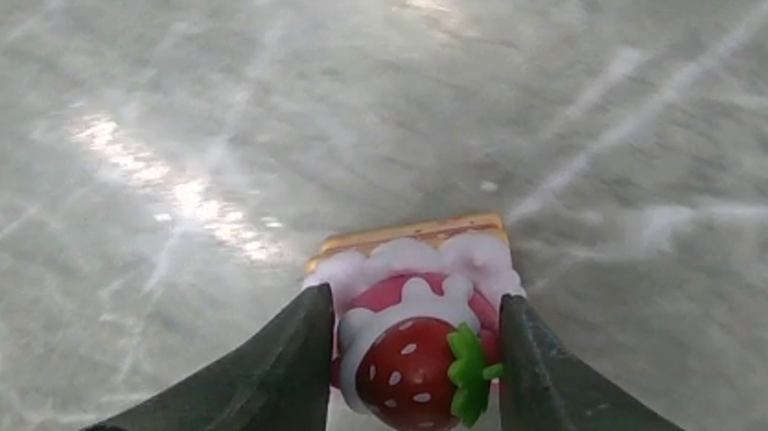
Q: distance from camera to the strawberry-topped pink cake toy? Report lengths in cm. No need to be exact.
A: 15 centimeters
